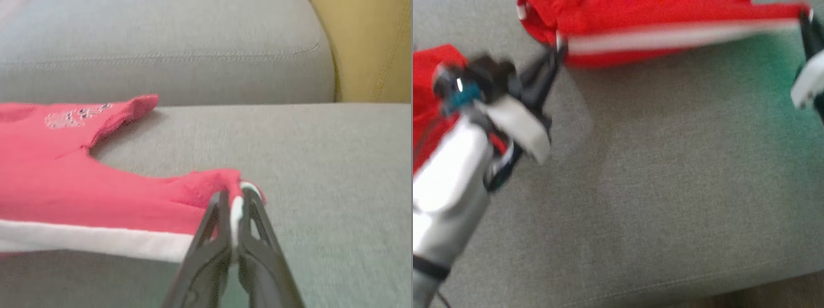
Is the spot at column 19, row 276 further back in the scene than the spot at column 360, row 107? no
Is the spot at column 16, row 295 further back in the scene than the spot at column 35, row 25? no
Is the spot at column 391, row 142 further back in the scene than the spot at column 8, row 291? yes
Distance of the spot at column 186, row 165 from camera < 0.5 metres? yes
